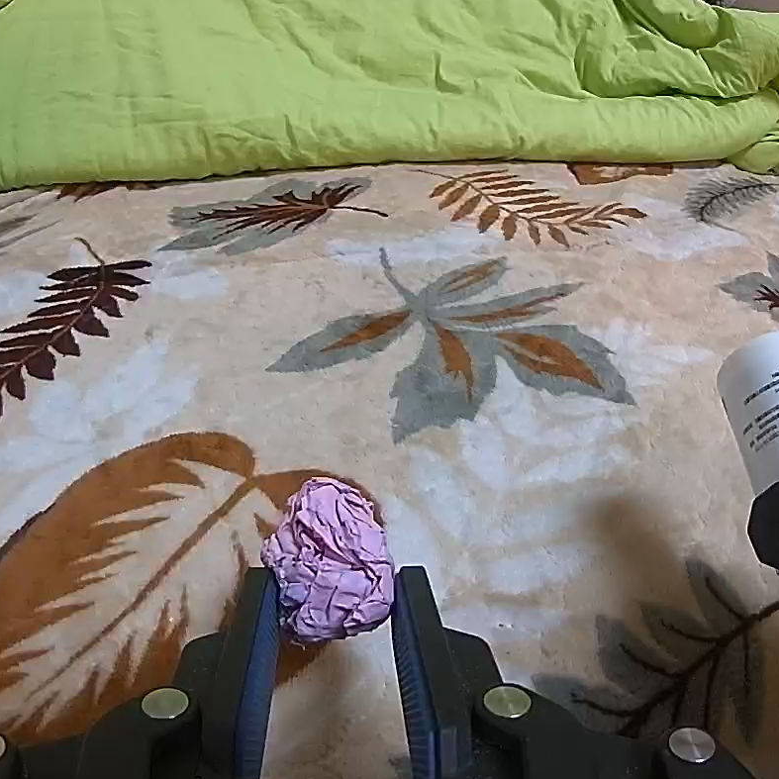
Of the crumpled purple paper ball and the leaf-patterned bed blanket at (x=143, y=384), which one is farther from the camera? Reply in plain English.
Answer: Seen from the camera, of the leaf-patterned bed blanket and the crumpled purple paper ball the further one is the leaf-patterned bed blanket.
Width of the crumpled purple paper ball please. Reply in plain English.
Answer: The span of the crumpled purple paper ball from edge to edge is 2.3 cm.
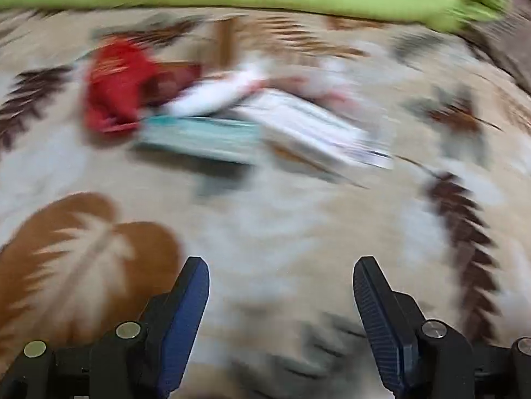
Width of the teal packet please. Reply in plain English.
Answer: The span of the teal packet from edge to edge is 2.6 cm.
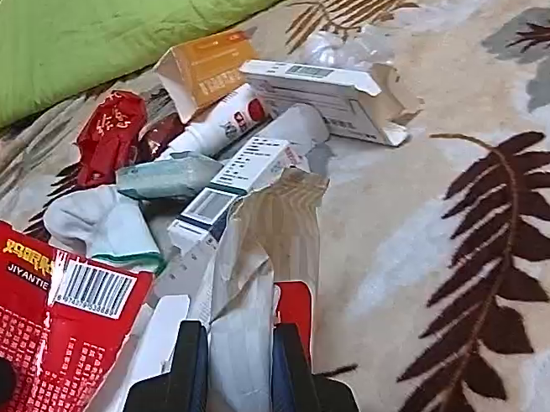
Width of the orange box please. Reply in plain English.
Answer: The span of the orange box from edge to edge is 4.7 cm.
